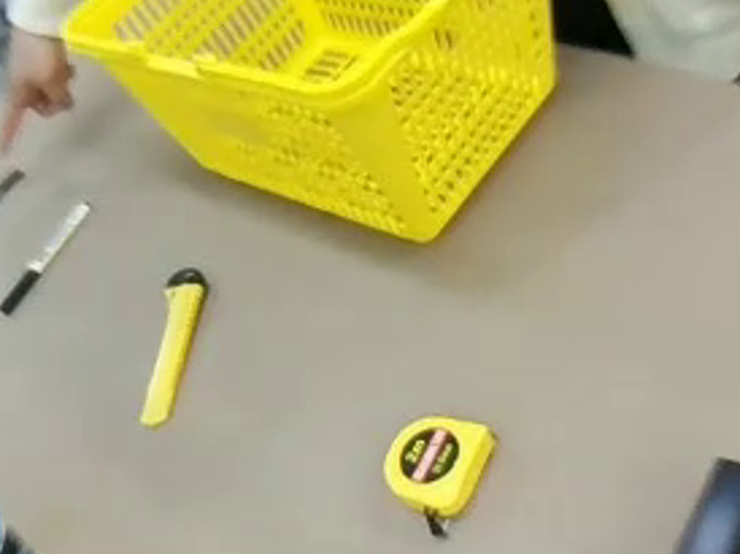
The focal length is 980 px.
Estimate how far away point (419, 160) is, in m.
0.655
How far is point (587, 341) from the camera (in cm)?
63.5
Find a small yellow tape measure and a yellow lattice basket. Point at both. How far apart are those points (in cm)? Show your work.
Small yellow tape measure: pixel (436, 463), depth: about 58.1 cm
Yellow lattice basket: pixel (333, 25), depth: about 91.3 cm
Offset across the image: about 36.8 cm
Depth offset = 91.3 - 58.1 = 33.2 cm
Total distance = sqrt(offset across the image^2 + depth offset^2) = sqrt(36.8^2 + 33.2^2) = 49.6 cm
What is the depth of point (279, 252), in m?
0.850
